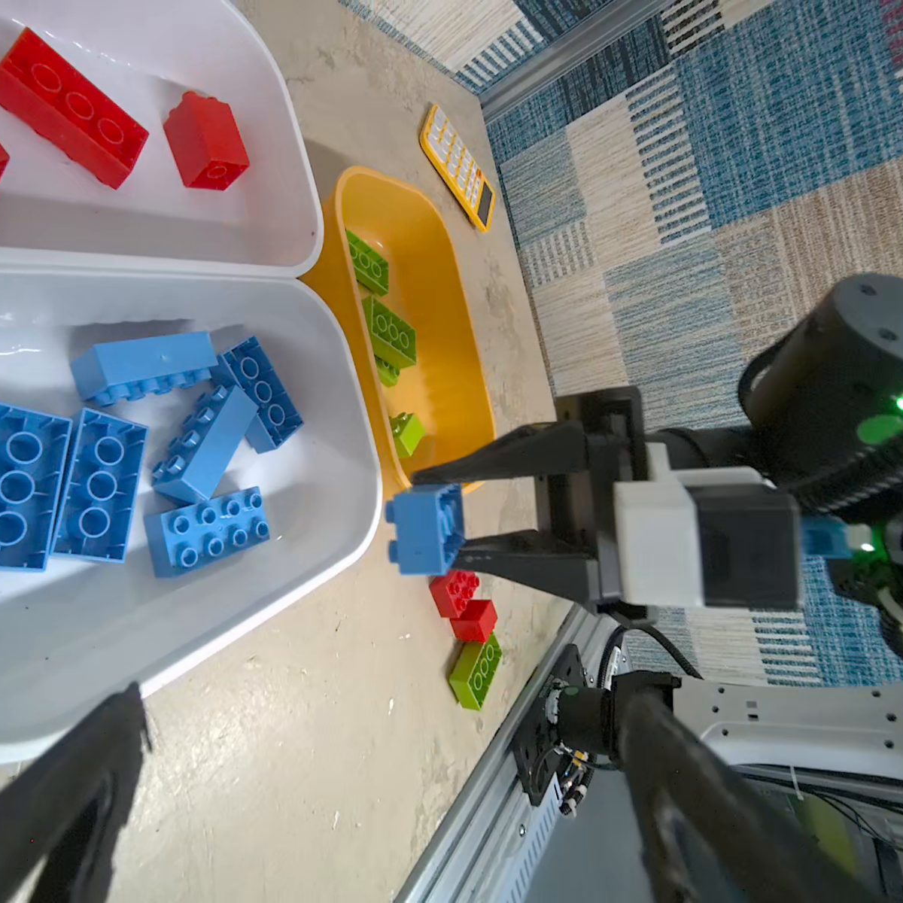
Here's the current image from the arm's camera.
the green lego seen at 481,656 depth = 46.6 centimetres.
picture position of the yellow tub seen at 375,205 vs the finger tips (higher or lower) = Higher.
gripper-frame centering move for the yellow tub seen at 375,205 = 0.2 centimetres left, 6.0 centimetres up.
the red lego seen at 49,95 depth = 24.8 centimetres.
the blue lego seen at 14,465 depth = 21.3 centimetres.
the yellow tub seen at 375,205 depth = 42.8 centimetres.
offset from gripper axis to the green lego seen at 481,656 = 9.3 centimetres right, 29.1 centimetres down.
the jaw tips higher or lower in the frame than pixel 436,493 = Lower.
